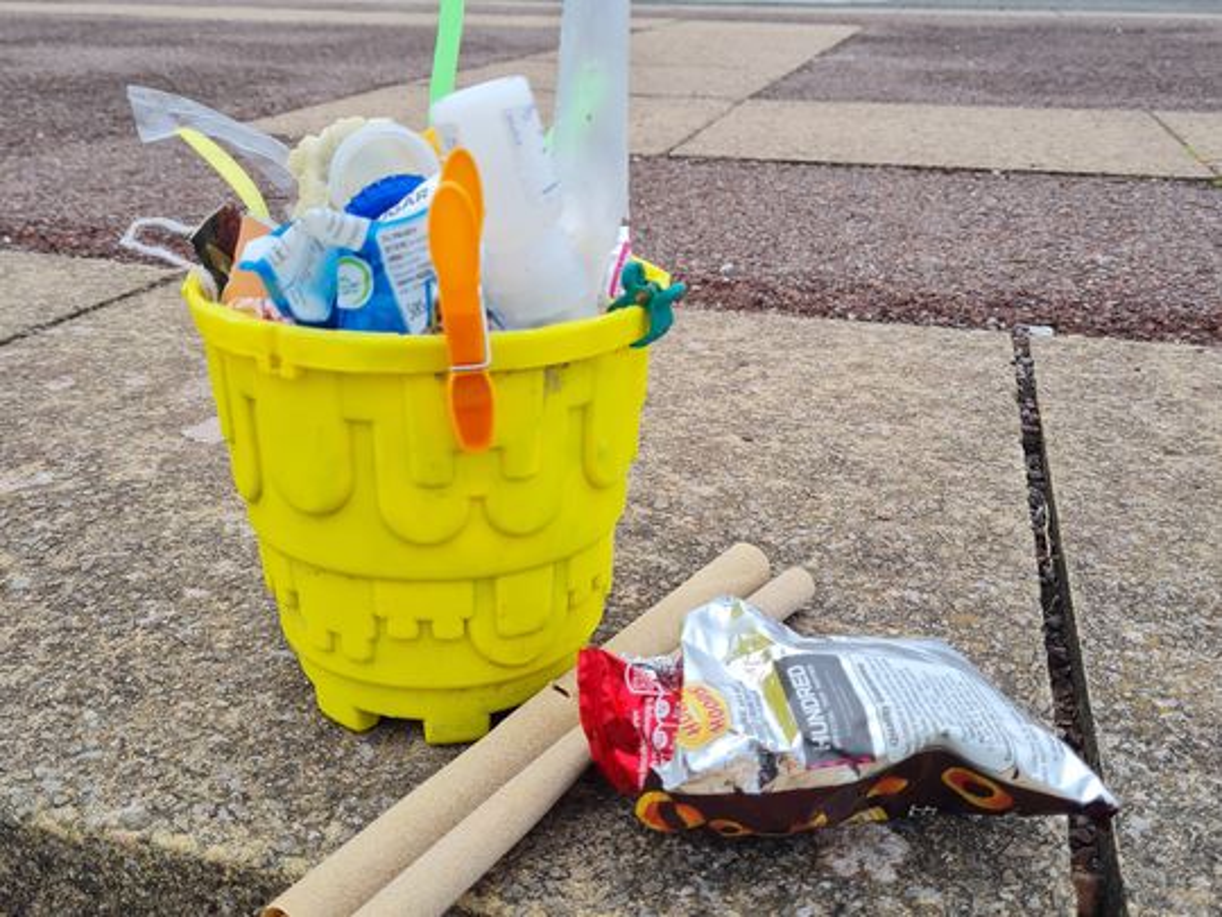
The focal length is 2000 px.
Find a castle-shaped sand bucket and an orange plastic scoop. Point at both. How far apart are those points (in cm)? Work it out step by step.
Castle-shaped sand bucket: pixel (428, 510), depth ≈ 83.7 cm
Orange plastic scoop: pixel (462, 311), depth ≈ 77.1 cm
Offset across the image ≈ 8.1 cm
Depth offset = 83.7 − 77.1 = 6.6 cm
Total distance = √(offset across the image² + depth offset²) = √(8.1² + 6.6²) = 10.4 cm
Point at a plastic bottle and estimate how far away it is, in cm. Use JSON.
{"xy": [517, 207], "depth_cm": 82.0}
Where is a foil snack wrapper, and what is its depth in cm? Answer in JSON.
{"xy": [818, 730], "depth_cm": 79.6}
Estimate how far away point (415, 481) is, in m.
0.827
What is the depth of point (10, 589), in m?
1.027
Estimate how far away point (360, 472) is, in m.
0.834
